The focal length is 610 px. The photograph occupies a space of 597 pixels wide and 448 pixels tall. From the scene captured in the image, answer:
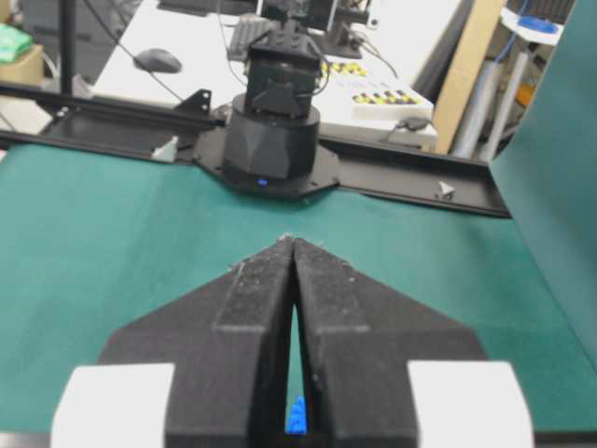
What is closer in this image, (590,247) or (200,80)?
(590,247)

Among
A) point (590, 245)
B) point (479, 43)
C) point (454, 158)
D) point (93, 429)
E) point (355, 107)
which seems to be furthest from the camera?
point (479, 43)

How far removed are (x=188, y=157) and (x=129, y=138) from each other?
0.094 m

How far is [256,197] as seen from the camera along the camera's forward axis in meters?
0.783

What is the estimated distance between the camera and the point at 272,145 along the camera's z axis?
0.757 m

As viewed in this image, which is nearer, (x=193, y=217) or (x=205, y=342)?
(x=205, y=342)

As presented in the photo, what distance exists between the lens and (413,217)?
818 millimetres

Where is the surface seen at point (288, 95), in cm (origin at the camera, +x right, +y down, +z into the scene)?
(-0.7, -16.5, 72.8)

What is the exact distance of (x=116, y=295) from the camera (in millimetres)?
567

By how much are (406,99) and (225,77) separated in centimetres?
36.2

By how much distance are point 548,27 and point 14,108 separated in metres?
1.986

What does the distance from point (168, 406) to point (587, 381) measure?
1.992 feet

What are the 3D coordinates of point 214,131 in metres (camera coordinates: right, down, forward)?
(-0.120, -0.151, 0.901)

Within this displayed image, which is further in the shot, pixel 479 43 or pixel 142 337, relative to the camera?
pixel 479 43

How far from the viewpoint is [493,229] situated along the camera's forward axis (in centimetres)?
83.5

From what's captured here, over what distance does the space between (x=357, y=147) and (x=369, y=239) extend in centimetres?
25.3

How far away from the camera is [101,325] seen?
529 mm

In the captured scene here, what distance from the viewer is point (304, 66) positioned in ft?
2.331

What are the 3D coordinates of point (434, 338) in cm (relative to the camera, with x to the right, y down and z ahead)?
(2.0, 1.5, 8.5)

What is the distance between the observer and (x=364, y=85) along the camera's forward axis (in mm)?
1245

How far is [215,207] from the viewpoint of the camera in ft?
2.436

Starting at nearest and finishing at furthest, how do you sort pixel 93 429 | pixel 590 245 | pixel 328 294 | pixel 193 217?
pixel 93 429
pixel 328 294
pixel 590 245
pixel 193 217

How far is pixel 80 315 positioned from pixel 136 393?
493 millimetres
